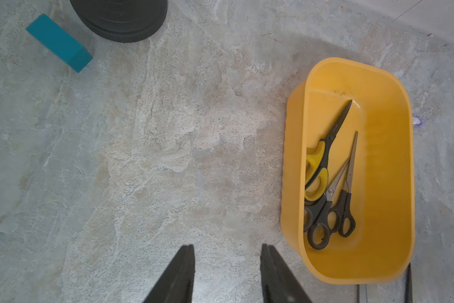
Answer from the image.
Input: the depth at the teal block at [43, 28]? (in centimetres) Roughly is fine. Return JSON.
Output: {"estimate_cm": 20}
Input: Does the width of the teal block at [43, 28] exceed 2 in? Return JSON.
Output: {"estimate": false}
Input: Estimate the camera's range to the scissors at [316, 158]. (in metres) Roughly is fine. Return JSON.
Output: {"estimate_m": 0.28}
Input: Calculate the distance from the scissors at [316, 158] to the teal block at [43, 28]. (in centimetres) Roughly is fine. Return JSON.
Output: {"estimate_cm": 35}
